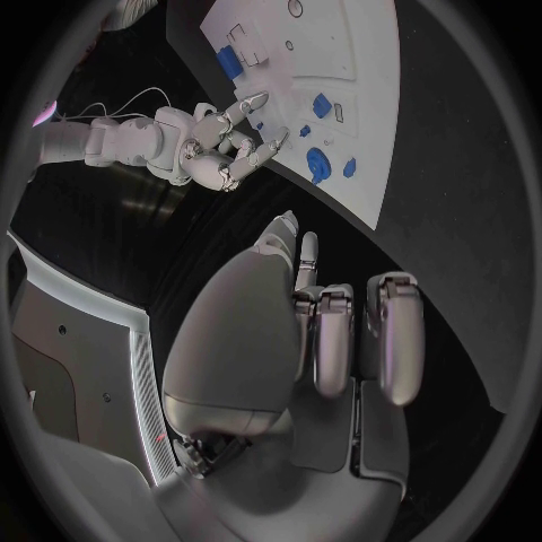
the spot at (134, 302) z-depth (cm): 147.6
line length the gear near (315, 168) to the spot at (403, 194) (cm): 17.5
estimated depth of the gear near (315, 168) (cm): 28.1
the spot at (326, 177) camera depth (cm): 28.5
depth at the spot at (139, 341) (cm): 125.0
less depth (the spot at (201, 225) vs the spot at (393, 191)): spot at (393, 191)
depth of the spot at (403, 194) (cm): 16.2
